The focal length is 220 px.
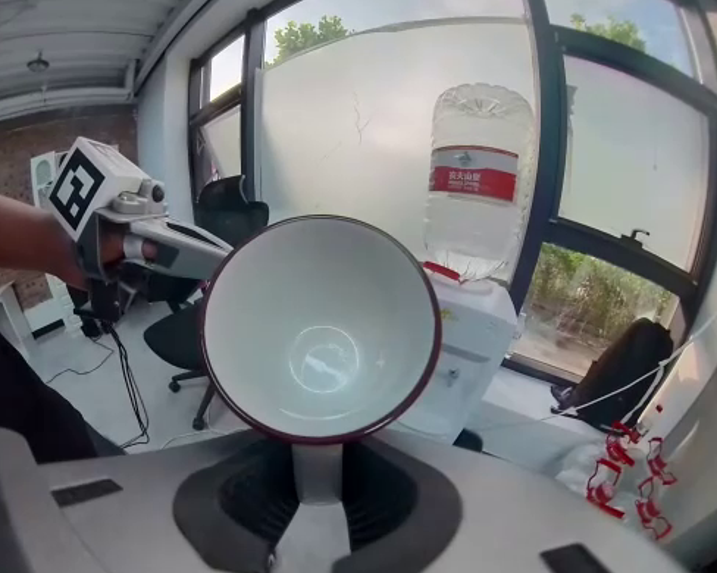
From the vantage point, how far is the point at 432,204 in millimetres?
528

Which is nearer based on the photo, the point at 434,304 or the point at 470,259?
the point at 434,304

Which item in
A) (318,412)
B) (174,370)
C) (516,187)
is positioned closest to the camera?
(318,412)

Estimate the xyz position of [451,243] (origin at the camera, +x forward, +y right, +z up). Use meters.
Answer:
(0.505, 0.216, 0.102)

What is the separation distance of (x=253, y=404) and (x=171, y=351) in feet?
3.53

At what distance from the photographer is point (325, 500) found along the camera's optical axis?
8.2 cm

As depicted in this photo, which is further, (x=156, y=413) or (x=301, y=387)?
(x=156, y=413)

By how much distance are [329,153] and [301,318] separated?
1.36 meters

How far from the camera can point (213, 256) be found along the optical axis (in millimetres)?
172

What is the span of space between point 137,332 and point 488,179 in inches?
101.79

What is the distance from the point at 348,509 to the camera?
0.08 meters

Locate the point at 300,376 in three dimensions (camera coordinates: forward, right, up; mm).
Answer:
(87, -24, -39)

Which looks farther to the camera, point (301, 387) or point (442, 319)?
point (442, 319)

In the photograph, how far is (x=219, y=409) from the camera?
980 mm

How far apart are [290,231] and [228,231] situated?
1.17 m

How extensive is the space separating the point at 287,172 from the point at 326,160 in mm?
328

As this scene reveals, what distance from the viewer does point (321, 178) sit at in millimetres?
1272

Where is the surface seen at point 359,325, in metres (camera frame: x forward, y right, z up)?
(0.096, 0.000, -0.017)

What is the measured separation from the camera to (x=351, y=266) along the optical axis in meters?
0.10

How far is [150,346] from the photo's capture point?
2.550ft

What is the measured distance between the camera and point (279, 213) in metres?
1.51

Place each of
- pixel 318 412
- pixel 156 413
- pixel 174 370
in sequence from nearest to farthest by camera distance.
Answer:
1. pixel 318 412
2. pixel 156 413
3. pixel 174 370

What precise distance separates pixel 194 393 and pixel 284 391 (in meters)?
1.49
